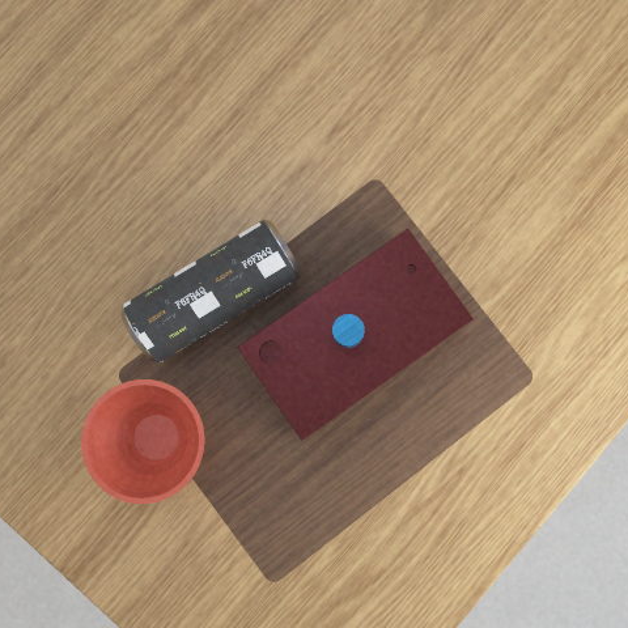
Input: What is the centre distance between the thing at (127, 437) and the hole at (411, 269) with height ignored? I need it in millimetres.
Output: about 235 mm
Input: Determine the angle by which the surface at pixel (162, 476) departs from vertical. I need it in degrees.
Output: about 32 deg
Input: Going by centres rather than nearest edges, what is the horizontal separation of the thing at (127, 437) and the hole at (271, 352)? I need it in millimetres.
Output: about 114 mm
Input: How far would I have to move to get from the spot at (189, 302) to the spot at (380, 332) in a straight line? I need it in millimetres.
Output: about 143 mm
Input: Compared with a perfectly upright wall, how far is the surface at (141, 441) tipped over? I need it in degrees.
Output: about 89 deg
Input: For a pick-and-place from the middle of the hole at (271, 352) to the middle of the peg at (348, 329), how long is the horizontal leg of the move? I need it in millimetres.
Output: about 59 mm
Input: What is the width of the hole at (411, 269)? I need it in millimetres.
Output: about 8 mm
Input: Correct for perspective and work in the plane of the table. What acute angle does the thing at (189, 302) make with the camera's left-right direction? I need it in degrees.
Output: about 31 deg
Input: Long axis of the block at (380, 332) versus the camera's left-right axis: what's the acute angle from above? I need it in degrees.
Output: about 35 deg
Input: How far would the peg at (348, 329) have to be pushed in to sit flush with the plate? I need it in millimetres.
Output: about 31 mm
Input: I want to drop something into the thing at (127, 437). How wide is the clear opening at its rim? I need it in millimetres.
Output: about 83 mm
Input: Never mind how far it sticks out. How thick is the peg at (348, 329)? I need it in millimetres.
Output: about 22 mm
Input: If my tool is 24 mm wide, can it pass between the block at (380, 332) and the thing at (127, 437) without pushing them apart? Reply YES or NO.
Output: YES
